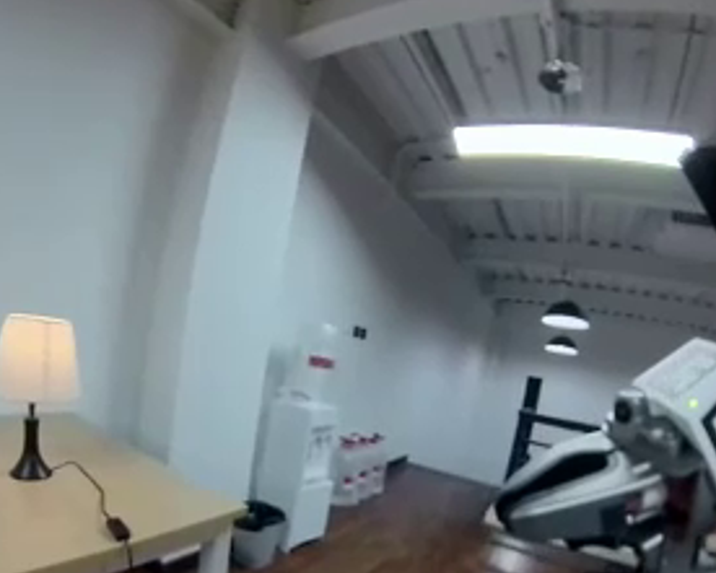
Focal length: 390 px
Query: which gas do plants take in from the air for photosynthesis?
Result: carbon dioxide
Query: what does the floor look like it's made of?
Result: dark brown wood or wood-look planks
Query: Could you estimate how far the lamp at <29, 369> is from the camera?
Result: 0.60 meters
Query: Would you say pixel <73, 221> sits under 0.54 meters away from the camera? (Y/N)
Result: N
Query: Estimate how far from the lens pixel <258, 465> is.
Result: 1.96 meters
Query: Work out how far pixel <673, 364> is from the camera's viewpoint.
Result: 0.25 meters
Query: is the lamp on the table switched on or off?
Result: switched on
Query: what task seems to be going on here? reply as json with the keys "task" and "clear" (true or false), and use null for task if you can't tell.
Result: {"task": null, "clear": false}
